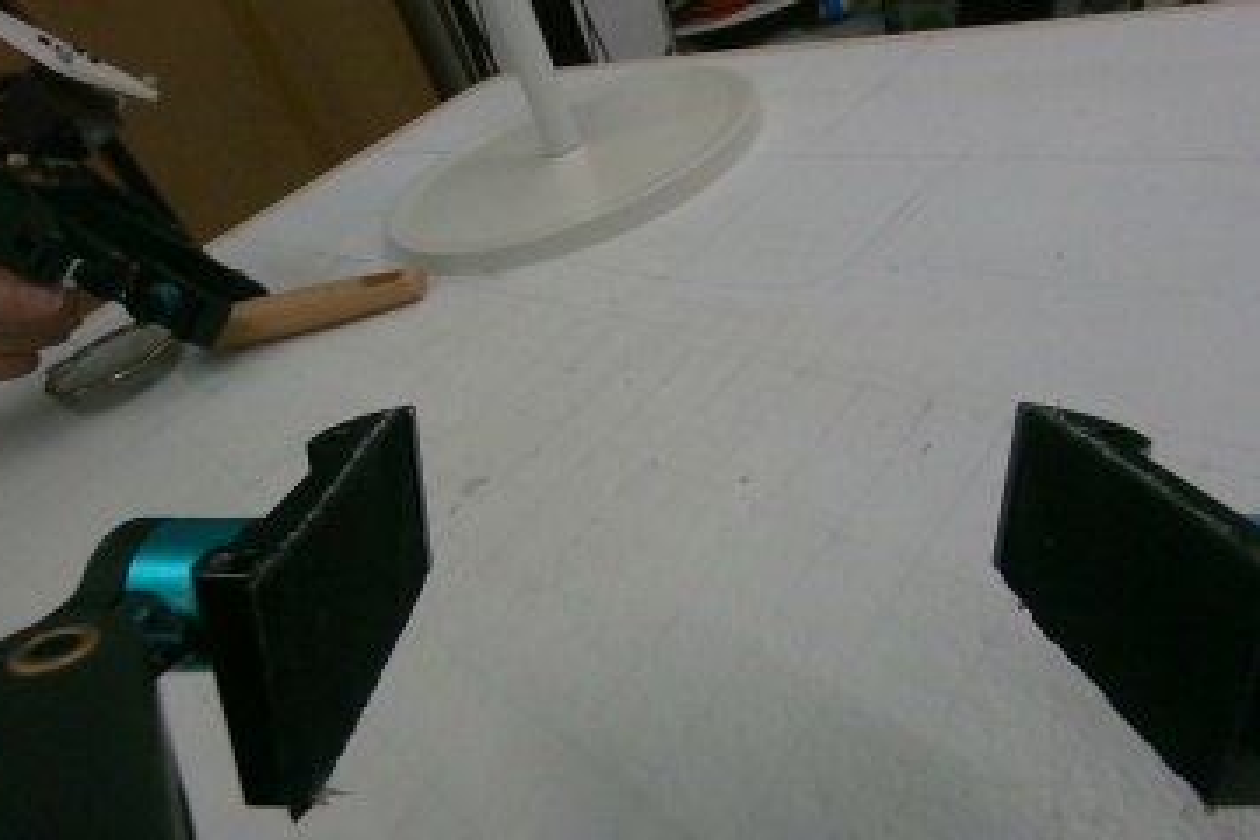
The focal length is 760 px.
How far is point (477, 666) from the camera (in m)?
0.175
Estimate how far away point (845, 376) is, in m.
0.213
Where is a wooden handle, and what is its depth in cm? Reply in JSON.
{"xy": [292, 313], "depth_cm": 35.1}
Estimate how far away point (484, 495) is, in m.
0.222
